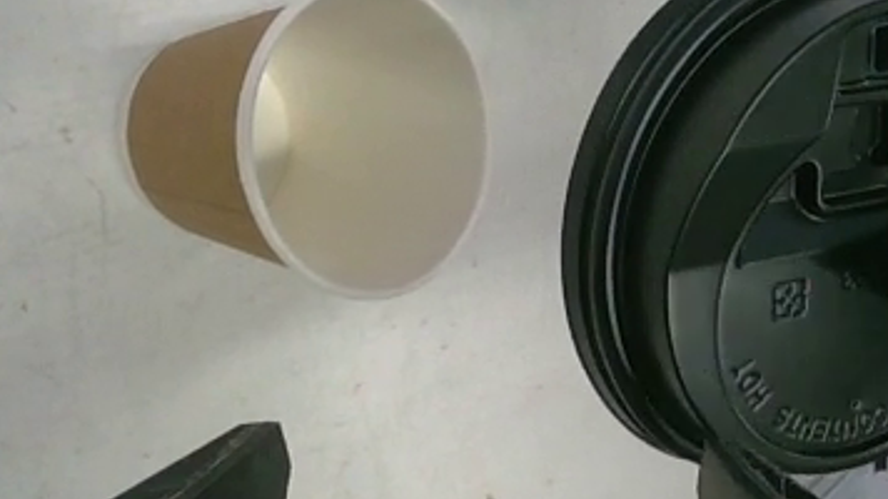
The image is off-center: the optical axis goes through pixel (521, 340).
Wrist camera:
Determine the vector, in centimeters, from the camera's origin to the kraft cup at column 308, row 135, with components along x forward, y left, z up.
(34.5, 7.5, 7.2)
